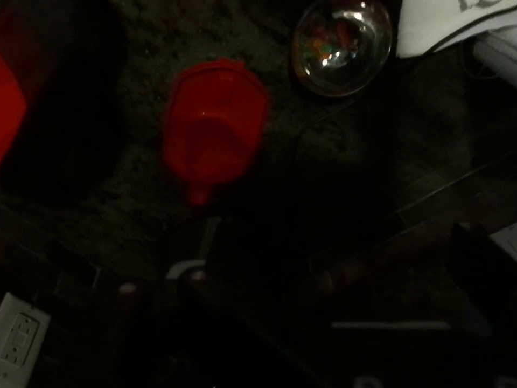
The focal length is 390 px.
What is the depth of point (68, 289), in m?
0.641
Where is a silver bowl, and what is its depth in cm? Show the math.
Location: (343, 31)
Edge pixels: (292, 48), (390, 48)
Size in the image = 390 − 292 = 98 px
True size ≈ 12.8 cm
Distance from the camera = focal length × true size / size in the image = 390 × 12.8 / 98 = 50.9 cm
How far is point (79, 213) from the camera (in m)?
0.646
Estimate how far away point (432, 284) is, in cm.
62.1
